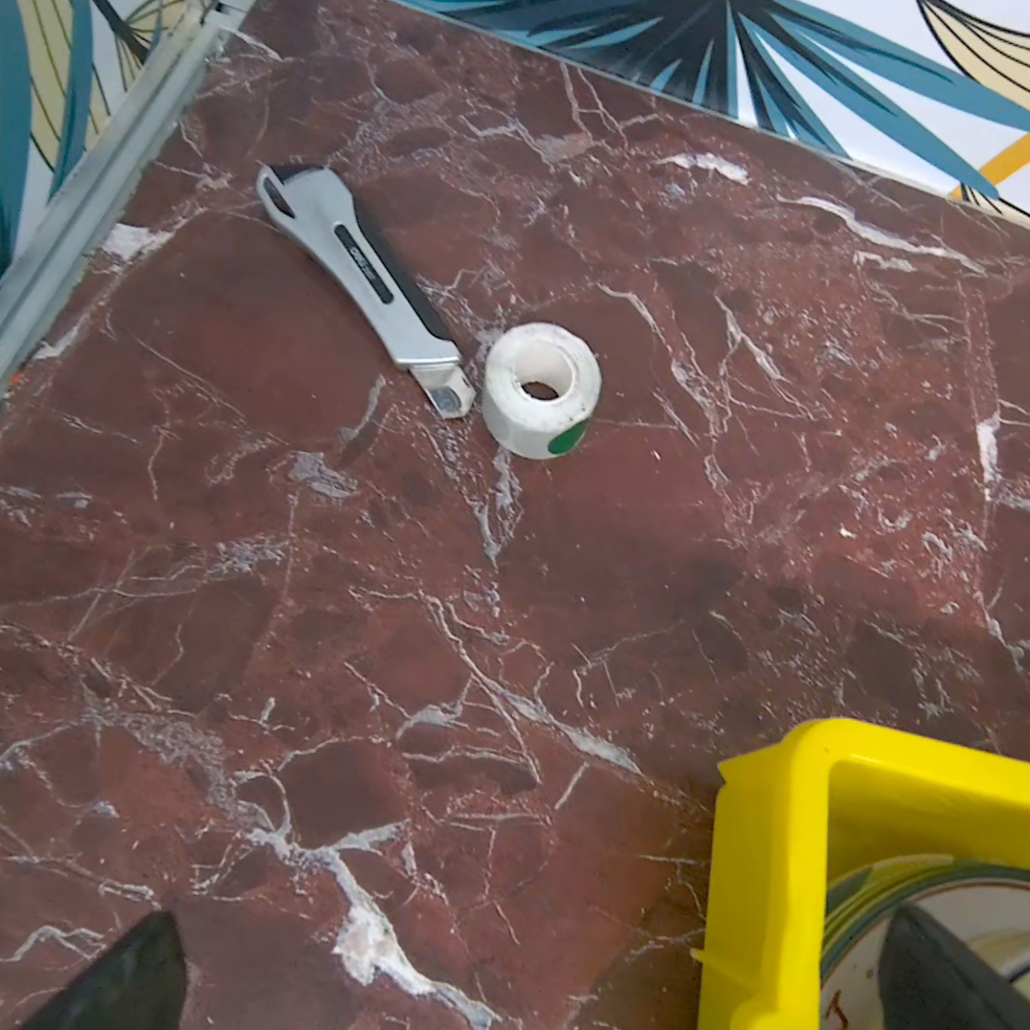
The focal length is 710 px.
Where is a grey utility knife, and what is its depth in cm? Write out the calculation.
Pixel: (306, 199)
Edges: (278, 166), (475, 394)
Apparent size = √((475 − 278)² + (394 − 166)²) = 301 px
Actual size ≈ 15.1 cm
Depth = focal length × actual size / apparent size = 710 × 15.1 / 301 = 35.6 cm
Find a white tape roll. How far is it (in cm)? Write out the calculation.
Pixel: (543, 378)
Edges: (533, 457), (548, 324)
Apparent size = √((548 − 533)² + (457 − 324)²) = 134 px
Actual size ≈ 6.0 cm
Depth = focal length × actual size / apparent size = 710 × 6.0 / 134 = 31.8 cm
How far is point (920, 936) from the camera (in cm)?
8.6
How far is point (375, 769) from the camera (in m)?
0.287
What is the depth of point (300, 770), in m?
0.283
